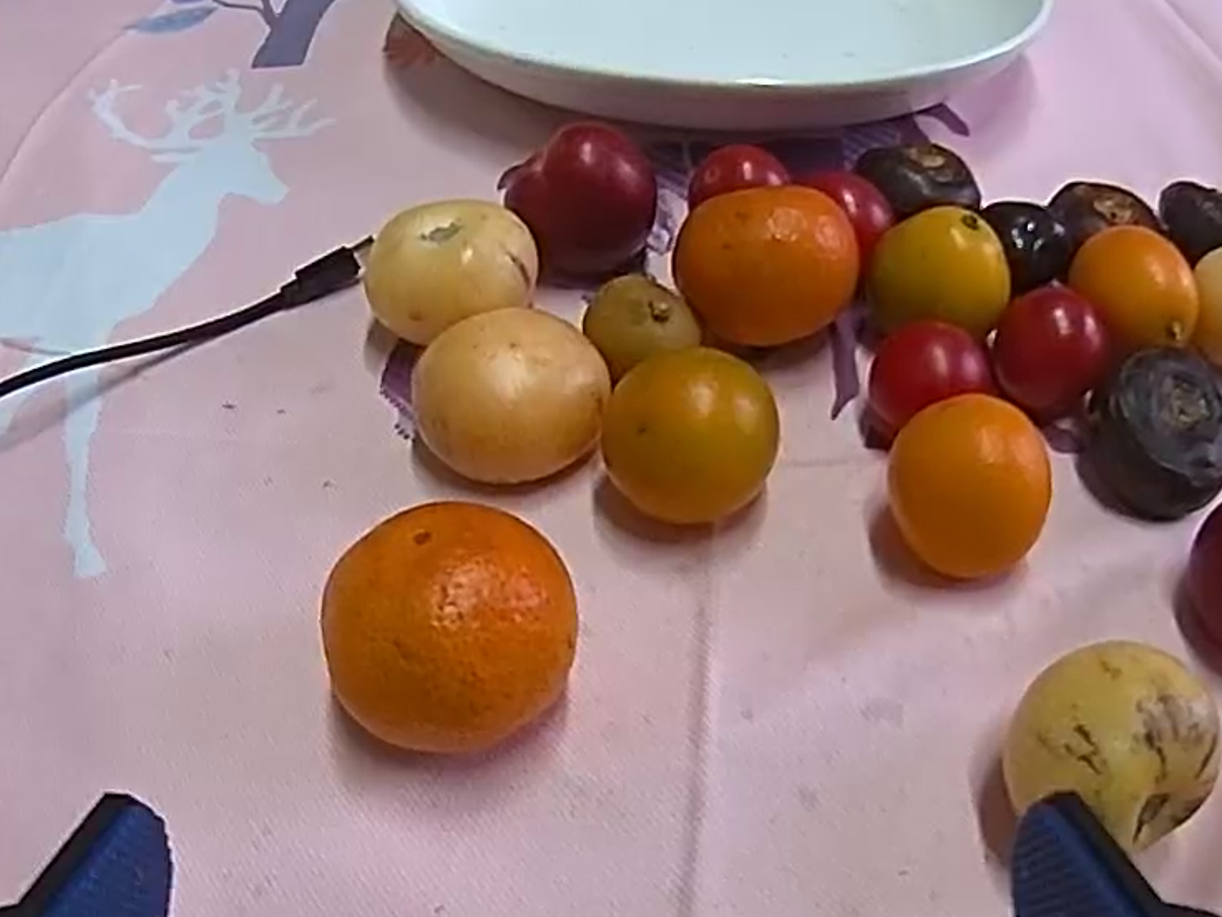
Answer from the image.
**If the small orange seen at 967,465 should be pushed toward the yellow fruit seen at 505,391, do the fingers go on its left or right side in the camera image?
A: left B: right**
B

**If the picture were rotated 270 degrees clockwise, would the large orange seen at 450,607 appear below or above the small orange seen at 967,465?
A: above B: below**
B

**Which has less clearance from the photo's bottom edge, the yellow fruit seen at 505,391 or the large orange seen at 450,607?
A: the yellow fruit B: the large orange**
B

